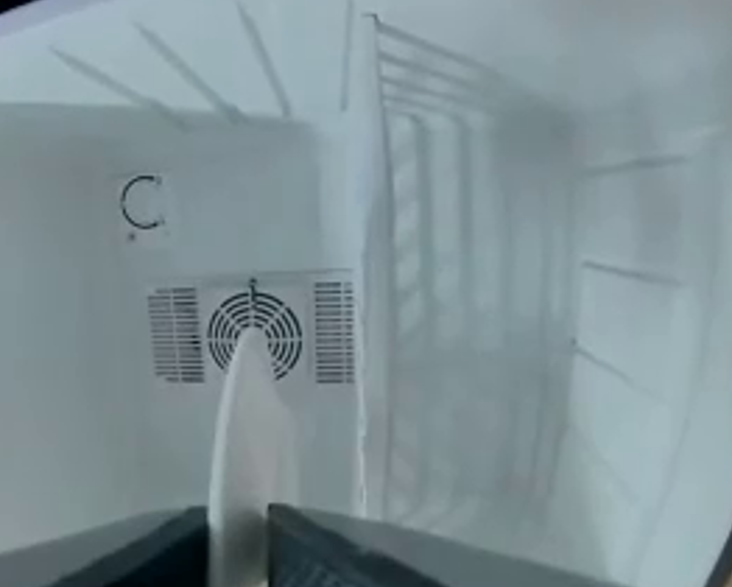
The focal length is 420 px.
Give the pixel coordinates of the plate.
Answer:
(238,496)

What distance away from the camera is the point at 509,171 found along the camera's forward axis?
12.99 inches

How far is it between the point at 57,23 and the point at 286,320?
260 mm

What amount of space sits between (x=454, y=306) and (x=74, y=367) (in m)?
0.303

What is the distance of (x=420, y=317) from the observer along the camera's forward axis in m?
0.347

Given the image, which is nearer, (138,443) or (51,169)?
(51,169)

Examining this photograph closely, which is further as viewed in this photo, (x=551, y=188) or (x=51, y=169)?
(x=551, y=188)

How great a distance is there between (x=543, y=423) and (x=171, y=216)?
361 millimetres

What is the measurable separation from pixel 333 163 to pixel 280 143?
4.3cm

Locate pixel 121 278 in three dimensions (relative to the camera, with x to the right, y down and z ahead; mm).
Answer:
(-208, -15, 321)

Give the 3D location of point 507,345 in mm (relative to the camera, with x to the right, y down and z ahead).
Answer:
(117, 41, 355)

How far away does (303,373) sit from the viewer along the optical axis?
34.5cm

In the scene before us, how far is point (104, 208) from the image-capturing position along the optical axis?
304 mm

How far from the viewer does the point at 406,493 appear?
1.232 feet

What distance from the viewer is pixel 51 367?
23.8 centimetres

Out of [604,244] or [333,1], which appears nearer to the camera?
[333,1]

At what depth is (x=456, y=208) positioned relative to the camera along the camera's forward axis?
33.3cm

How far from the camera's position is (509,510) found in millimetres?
380
